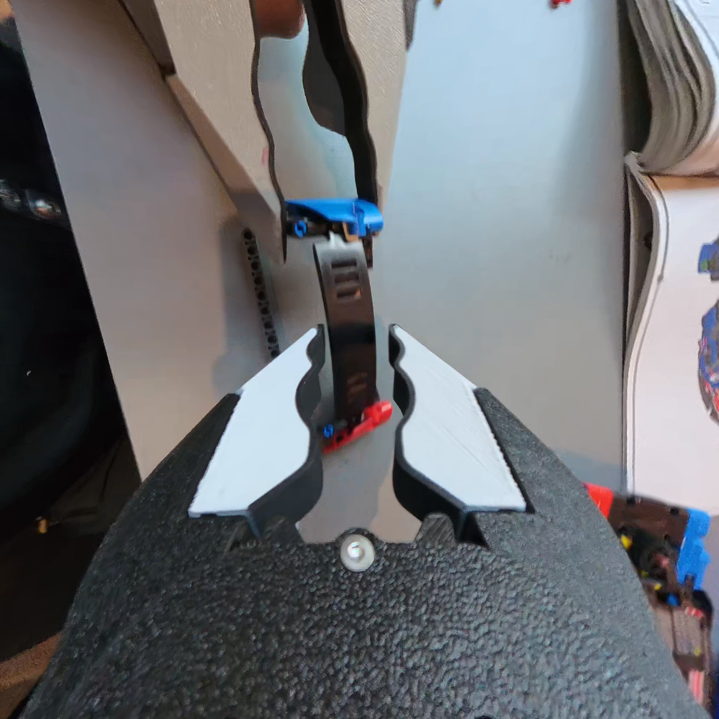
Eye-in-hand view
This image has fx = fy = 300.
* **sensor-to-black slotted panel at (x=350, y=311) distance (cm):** 14
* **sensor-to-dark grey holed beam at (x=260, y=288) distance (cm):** 16
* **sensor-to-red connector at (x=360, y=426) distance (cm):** 16
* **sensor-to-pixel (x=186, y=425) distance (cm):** 17
